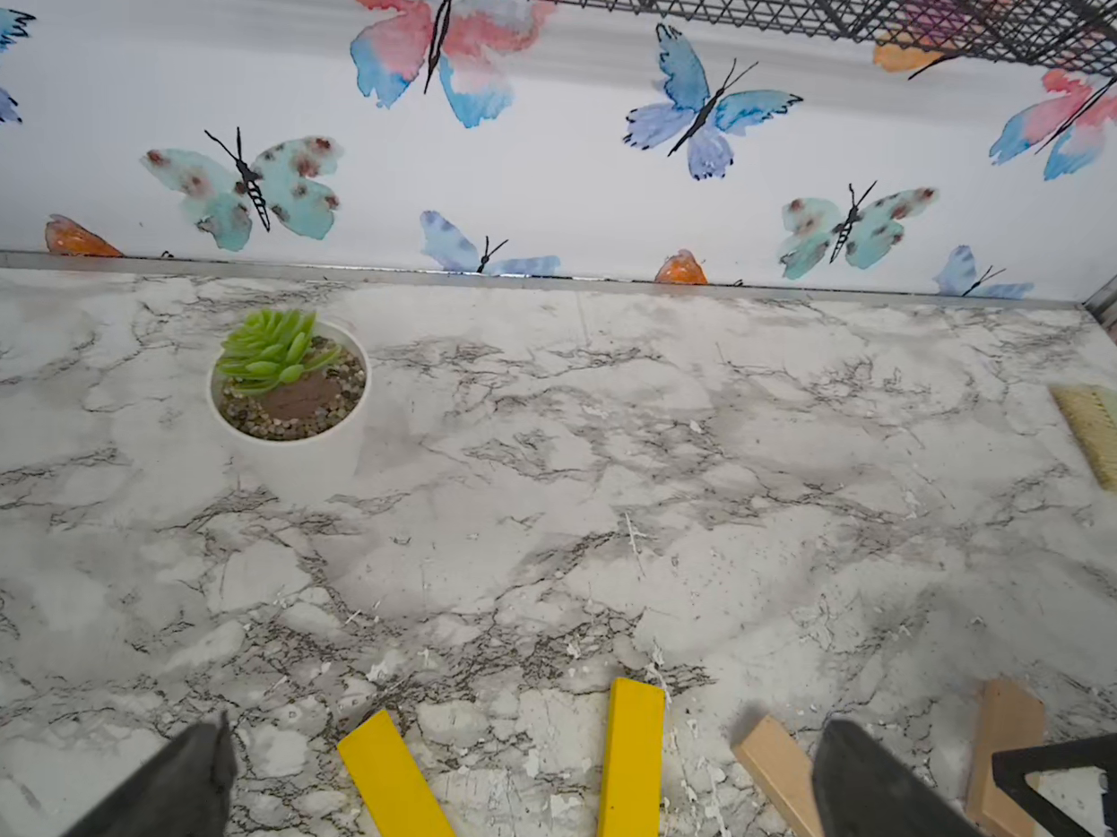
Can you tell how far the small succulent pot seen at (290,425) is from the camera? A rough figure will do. 0.34 m.
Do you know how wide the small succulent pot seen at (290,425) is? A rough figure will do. I'd estimate 0.09 m.
